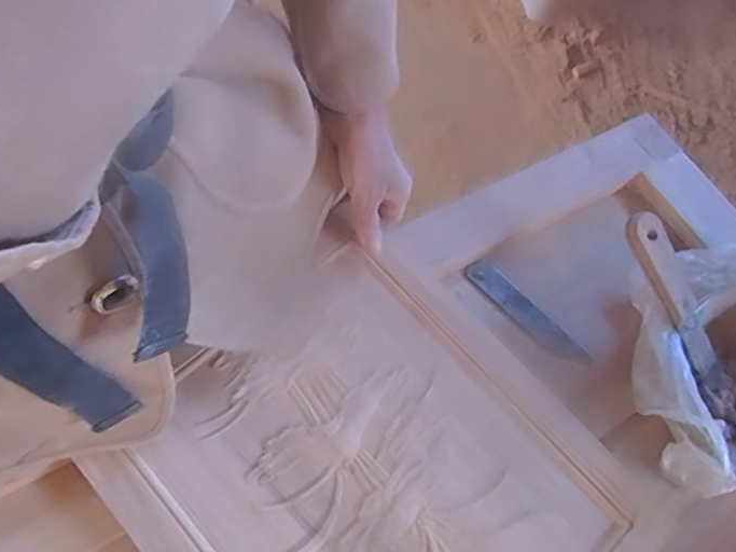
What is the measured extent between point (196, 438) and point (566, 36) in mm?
1541

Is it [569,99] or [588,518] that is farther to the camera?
[569,99]

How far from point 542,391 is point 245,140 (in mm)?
306

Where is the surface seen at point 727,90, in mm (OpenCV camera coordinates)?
(947, -489, 1578)

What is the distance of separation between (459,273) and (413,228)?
0.063 meters

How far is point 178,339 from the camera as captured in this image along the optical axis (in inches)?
13.22

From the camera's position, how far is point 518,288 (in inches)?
22.34

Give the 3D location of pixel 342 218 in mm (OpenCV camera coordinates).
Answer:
(-23, -52, 566)

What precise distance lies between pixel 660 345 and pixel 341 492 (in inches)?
11.14

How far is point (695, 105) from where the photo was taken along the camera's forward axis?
5.279 ft

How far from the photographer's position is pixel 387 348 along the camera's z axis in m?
0.514

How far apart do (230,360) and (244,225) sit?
0.136 meters

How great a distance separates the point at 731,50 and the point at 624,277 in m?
1.399

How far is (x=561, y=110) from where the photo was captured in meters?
1.549

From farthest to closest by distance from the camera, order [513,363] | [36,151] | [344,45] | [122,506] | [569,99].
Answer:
[569,99], [513,363], [122,506], [344,45], [36,151]

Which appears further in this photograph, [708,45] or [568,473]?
[708,45]

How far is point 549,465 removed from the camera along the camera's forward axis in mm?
480

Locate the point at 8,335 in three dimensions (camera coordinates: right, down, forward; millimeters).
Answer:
(-170, 28, 306)

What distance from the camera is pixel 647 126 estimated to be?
63.3 centimetres

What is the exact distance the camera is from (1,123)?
14.5 centimetres

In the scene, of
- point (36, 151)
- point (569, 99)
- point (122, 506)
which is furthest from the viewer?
point (569, 99)

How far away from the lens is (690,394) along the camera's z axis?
0.468 m

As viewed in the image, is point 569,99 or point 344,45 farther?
point 569,99
